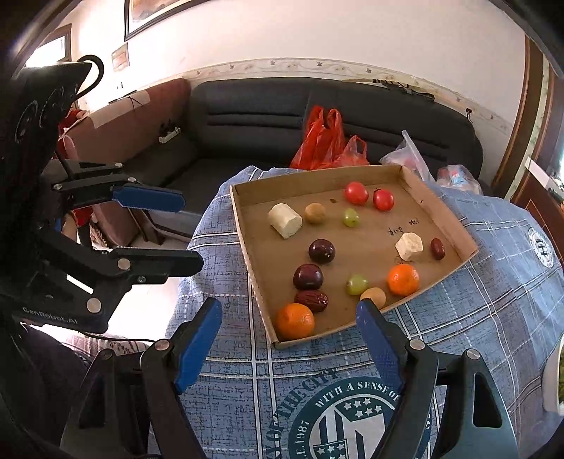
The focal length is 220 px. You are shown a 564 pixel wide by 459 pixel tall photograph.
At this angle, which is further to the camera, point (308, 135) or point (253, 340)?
point (308, 135)

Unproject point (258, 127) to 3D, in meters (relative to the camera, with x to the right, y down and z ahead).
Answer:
(-0.169, -0.652, 1.104)

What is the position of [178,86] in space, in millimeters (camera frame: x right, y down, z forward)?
(-772, -1104, 1098)

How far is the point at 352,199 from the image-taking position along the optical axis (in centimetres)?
29.8

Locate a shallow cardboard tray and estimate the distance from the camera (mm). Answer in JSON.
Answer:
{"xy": [437, 208], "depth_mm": 284}

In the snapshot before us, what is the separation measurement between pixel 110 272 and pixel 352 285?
0.205m

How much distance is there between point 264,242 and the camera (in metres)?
0.261

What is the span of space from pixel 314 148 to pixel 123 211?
4.118ft

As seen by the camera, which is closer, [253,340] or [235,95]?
[253,340]

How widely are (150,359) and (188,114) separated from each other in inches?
61.80

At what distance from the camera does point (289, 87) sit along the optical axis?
0.973 metres

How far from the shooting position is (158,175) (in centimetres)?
102.3

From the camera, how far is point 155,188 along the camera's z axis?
0.142m

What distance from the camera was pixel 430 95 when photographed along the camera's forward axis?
82.6 cm

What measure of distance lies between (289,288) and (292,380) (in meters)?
0.094

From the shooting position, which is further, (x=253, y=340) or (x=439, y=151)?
(x=439, y=151)

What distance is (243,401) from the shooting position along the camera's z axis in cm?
14.7

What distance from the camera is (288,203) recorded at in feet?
1.007
